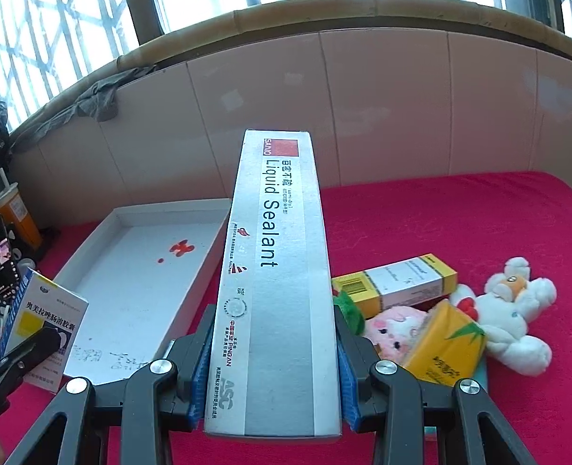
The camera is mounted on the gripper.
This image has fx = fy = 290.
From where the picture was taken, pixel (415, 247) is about 12.9 in away.
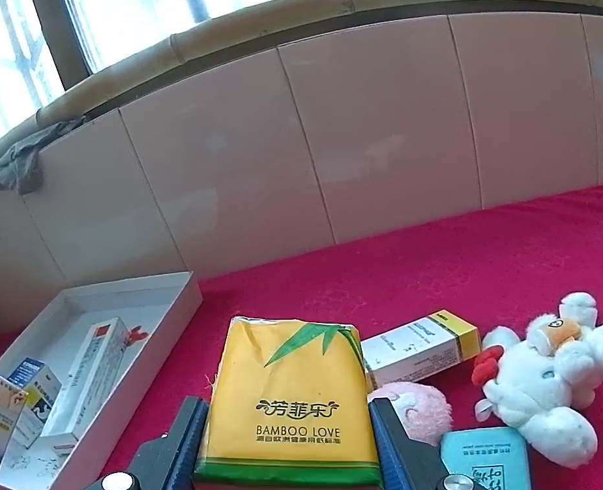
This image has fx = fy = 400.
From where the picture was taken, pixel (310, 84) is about 16.7 in away.
